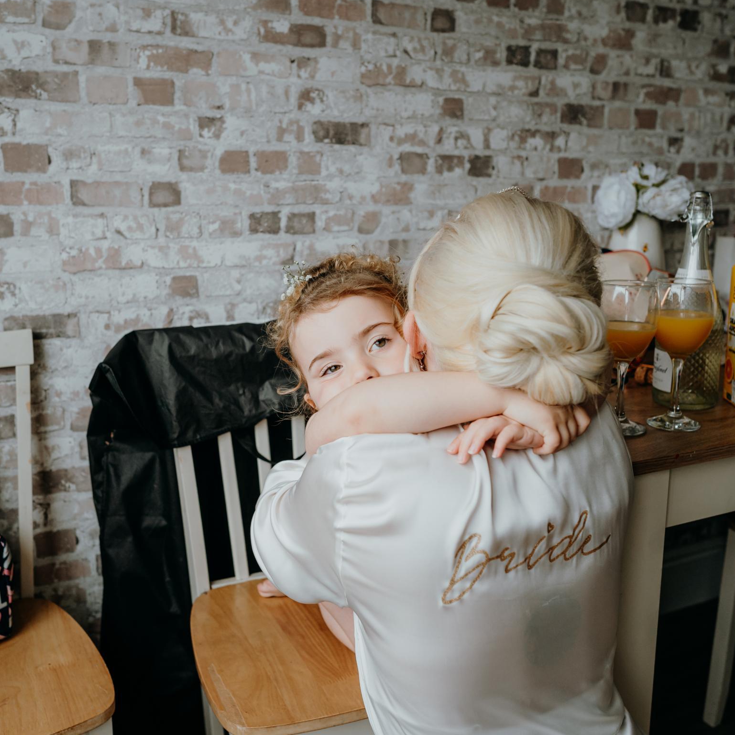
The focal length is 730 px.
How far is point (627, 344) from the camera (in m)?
1.222
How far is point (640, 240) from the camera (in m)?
2.098
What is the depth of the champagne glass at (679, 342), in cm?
128.6
